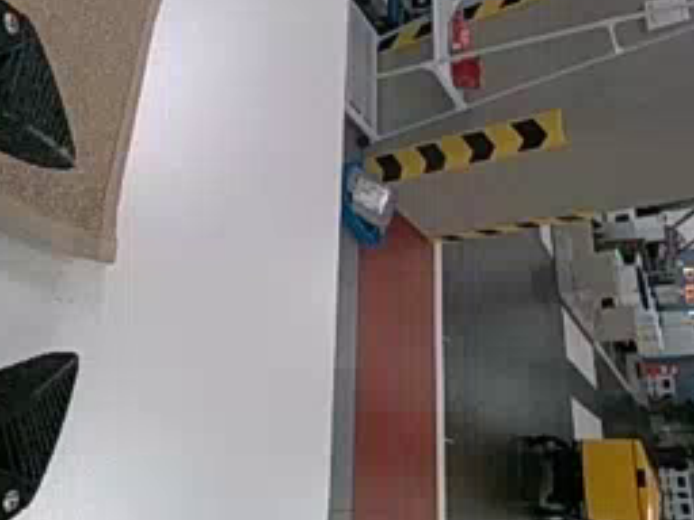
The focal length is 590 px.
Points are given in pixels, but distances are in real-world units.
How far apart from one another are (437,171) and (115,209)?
87.79 inches

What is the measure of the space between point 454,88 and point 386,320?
100.7 cm

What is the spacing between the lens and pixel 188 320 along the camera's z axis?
36.7cm

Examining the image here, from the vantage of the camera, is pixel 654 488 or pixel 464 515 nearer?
pixel 464 515

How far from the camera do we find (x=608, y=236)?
8.568 metres

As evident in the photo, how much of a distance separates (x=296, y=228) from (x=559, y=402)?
5.752 metres

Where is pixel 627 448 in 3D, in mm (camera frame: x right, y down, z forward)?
(1883, 1279, 4182)

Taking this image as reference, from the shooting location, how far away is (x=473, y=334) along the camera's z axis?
144.96 inches

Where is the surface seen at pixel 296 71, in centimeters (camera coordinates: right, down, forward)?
(-4.8, -17.4, 54.1)

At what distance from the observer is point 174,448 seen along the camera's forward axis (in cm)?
34.0

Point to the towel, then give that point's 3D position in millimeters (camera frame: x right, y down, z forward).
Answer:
[69, 190], at (-147, -37, 297)

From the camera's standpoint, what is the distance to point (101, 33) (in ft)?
1.080

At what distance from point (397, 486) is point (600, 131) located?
1.584 meters

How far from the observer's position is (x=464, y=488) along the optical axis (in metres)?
3.147

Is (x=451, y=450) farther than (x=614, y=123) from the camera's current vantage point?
Yes

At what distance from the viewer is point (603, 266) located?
6.769 m

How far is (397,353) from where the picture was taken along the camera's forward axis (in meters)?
2.669

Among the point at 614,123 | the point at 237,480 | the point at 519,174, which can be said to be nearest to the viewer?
the point at 237,480
